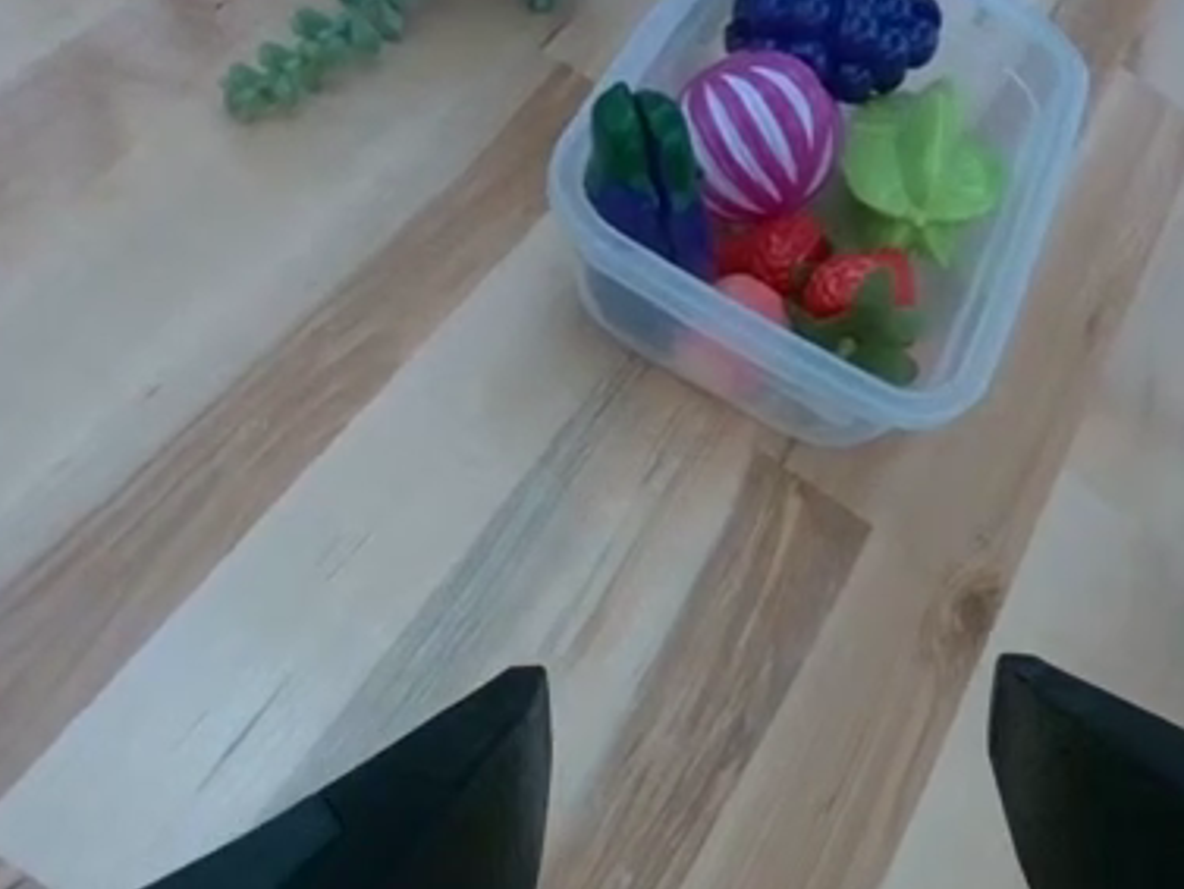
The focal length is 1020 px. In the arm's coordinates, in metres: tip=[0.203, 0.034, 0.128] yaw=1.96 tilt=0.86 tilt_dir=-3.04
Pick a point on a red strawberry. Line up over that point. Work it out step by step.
Red strawberry: at (840, 278)
Going straight down, the gripper lands at: (528, 881)
Gap right in the image ≈ 0.063 m
Gap up in the image ≈ 0.147 m
Image right, in the arm's axes = (cos(yaw), sin(yaw)) = (cos(1.96), sin(1.96)) = (-0.379, 0.925)
Image up, in the arm's axes = (-sin(yaw), cos(yaw)) = (-0.925, -0.379)
Move = gap right × image right + gap up × image up = 0.063 × (-0.379, 0.925) + 0.147 × (-0.925, -0.379) = (-0.160, 0.003) m
Target = tip + move = (0.203, 0.034) + (-0.160, 0.003) = (0.043, 0.037) m
Distance to move = √((-0.160)² + 0.003²) = 0.160 m
Lined up before moving (within 0.02 m)? 0.160 ≥ 0.02, so no
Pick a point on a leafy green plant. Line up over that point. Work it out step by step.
Leafy green plant: at (924, 174)
Going straight down, the gripper lands at: (528, 881)
Gap right in the image ≈ 0.093 m
Gap up in the image ≈ 0.190 m
Image right, in the arm's axes = (cos(yaw), sin(yaw)) = (cos(1.96), sin(1.96)) = (-0.379, 0.925)
Image up, in the arm's axes = (-sin(yaw), cos(yaw)) = (-0.925, -0.379)
Move = gap right × image right + gap up × image up = 0.093 × (-0.379, 0.925) + 0.190 × (-0.925, -0.379) = (-0.211, 0.014) m
Target = tip + move = (0.203, 0.034) + (-0.211, 0.014) = (-0.008, 0.048) m
Distance to move = √((-0.211)² + 0.014²) = 0.211 m
Lined up before moving (within 0.02 m)? 0.211 ≥ 0.02, so no
